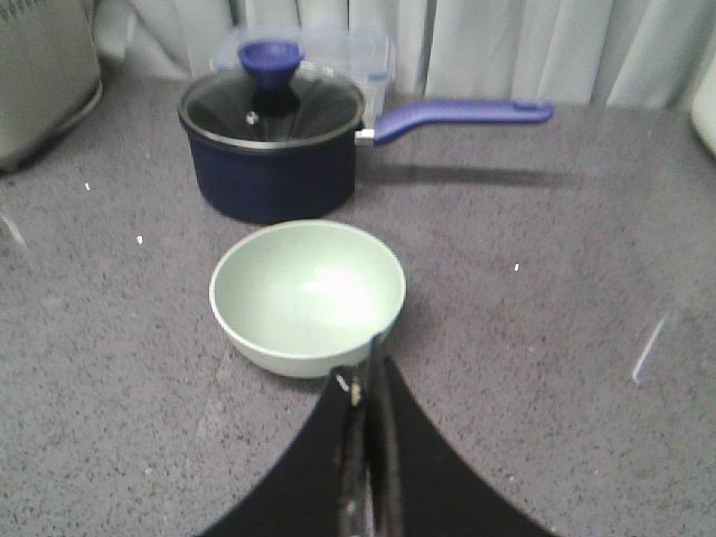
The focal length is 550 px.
<question>Please verify whether the lens is less than 300 millimetres from the surface at column 457, row 229. True or false?</question>
<answer>False</answer>
<question>Which has the lower depth value, the surface at column 535, row 236 or the surface at column 107, row 459?</question>
<answer>The surface at column 107, row 459</answer>
<question>Is the surface at column 186, row 103 further back in the scene than the surface at column 105, row 339? True or false?</question>
<answer>True</answer>
